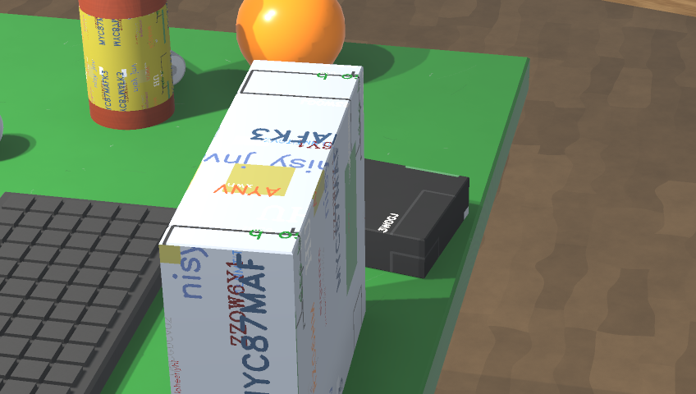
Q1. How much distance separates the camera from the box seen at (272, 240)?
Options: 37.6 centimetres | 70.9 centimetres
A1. 70.9 centimetres

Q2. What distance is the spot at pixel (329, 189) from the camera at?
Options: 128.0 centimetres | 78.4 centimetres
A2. 78.4 centimetres

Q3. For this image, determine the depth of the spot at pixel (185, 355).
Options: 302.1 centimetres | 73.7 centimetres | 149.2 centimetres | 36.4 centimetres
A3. 73.7 centimetres

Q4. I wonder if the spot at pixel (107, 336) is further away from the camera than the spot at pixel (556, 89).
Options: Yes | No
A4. No

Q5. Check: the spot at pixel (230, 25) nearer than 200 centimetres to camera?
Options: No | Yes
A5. No

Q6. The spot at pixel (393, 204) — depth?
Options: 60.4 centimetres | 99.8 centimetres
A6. 99.8 centimetres

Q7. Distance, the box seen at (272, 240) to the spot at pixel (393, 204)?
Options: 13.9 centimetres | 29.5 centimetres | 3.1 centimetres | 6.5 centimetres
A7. 29.5 centimetres

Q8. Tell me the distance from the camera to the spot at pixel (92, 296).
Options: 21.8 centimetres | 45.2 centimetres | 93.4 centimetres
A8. 93.4 centimetres

